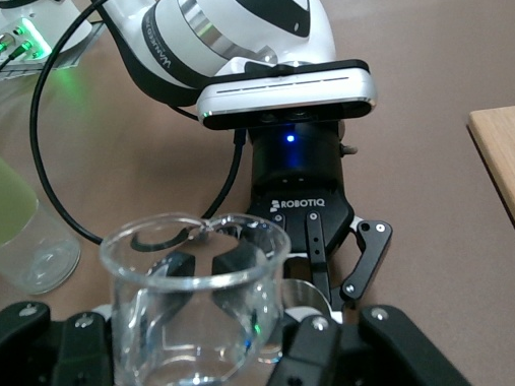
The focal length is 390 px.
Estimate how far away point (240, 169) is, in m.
0.45
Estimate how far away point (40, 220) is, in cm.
36.8
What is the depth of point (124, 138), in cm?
55.1
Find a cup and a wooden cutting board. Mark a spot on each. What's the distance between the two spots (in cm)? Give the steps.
Cup: pixel (198, 304), depth ≈ 9.9 cm
Wooden cutting board: pixel (507, 132), depth ≈ 37.7 cm
Gap across the image ≈ 27.4 cm
Depth gap = 37.7 - 9.9 = 27.8 cm
Distance = sqrt(gap across the image^2 + depth gap^2) = sqrt(27.4^2 + 27.8^2) = 39.0 cm
